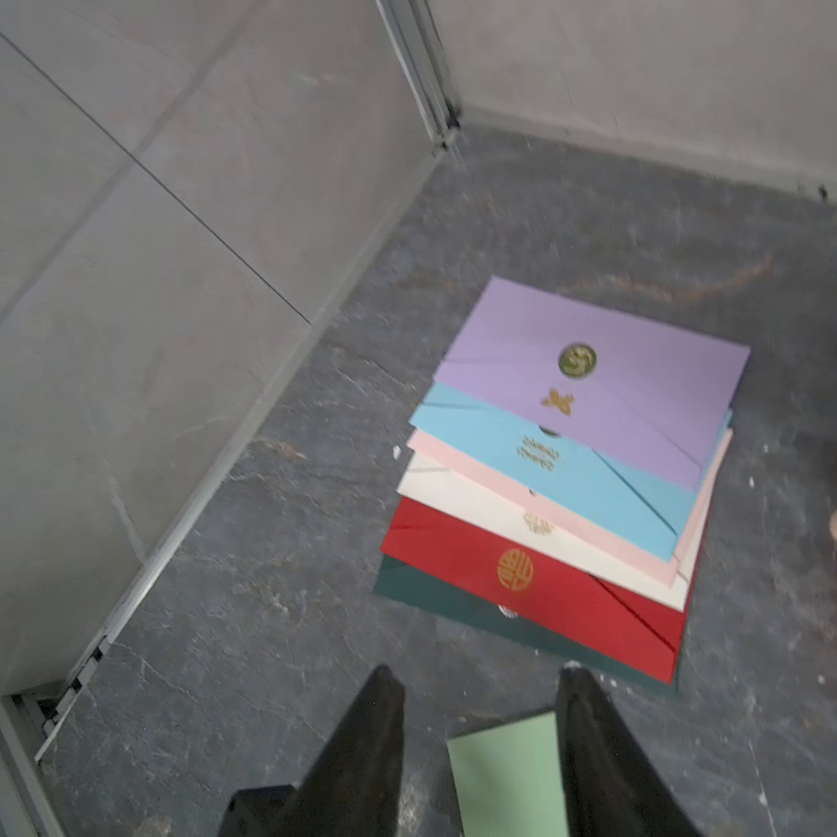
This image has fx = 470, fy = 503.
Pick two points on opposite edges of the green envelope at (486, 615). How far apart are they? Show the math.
Physical size ≈ 21.4 cm
Edges: (379, 573), (676, 691)
Apparent size = √((676 - 379)² + (691 - 573)²) = 320 px
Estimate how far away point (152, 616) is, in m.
0.41
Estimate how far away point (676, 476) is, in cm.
32.0
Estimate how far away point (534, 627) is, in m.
0.32
